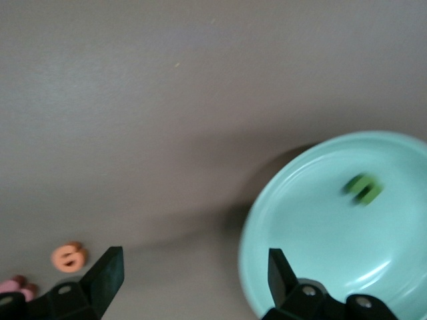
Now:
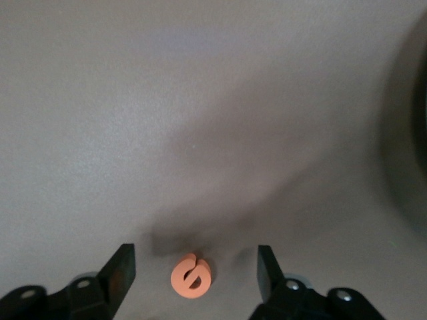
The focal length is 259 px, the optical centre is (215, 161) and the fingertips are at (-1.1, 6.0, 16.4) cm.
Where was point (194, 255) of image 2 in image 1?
[77, 245]
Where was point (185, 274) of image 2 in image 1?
[64, 255]
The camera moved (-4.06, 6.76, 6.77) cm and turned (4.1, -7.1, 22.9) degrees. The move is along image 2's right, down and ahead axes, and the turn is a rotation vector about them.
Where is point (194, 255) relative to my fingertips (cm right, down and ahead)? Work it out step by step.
In image 1: (77, 245)
Lens distortion: small
Without the rotation = (77, 245) rotated by (-4.1, 7.1, -22.9) degrees = (157, 302)
Parallax in y = 302 − 255 = 47 px
Pixels from centre = 302 − 161 = 141 px
Depth = (focal length × move down − pixels from centre × move ahead) / parallax = (259 × 6.76 − 141 × 6.77) / 47 = (1750.84 − 954.57) / 47 = 796.27 / 47 = 16.9 cm
Right of the camera = (x − centre x) × depth / focal length = (194 − 215) × 16.9 / 259 = -1.4 cm
Down from the camera = (y − centre y) × depth / focal length = (255 − 161) × 16.9 / 259 = 6.1 cm
Offset = (right, down, depth) − fingertips = (-1.4, 6.1, 16.9) − (-1.1, 6.0, 16.4) = (-0.3, 0.1, 0.5) cm
If I closed now, would that point be between the fingertips? yes
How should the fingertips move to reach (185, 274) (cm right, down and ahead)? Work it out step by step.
In image 1: (64, 255)
Lens distortion: small
Without the rotation = (64, 255) rotated by (-4.1, 7.1, -22.9) degrees = (149, 316)
Parallax in y = 316 − 274 = 42 px
Pixels from centre = 316 − 161 = 155 px
Depth = (focal length × move down − pixels from centre × move ahead) / parallax = (259 × 6.76 − 155 × 6.77) / 42 = (1750.84 − 1049.35) / 42 = 701.49 / 42 = 16.7 cm
Right of the camera = (x − centre x) × depth / focal length = (185 − 215) × 16.7 / 259 = -1.9 cm
Down from the camera = (y − centre y) × depth / focal length = (274 − 161) × 16.7 / 259 = 7.3 cm
Offset = (right, down, depth) − fingertips = (-1.9, 7.3, 16.7) − (-1.1, 6.0, 16.4) = (-0.8, 1.3, 0.3) cm
If I closed now, would that point be between the fingertips? maybe
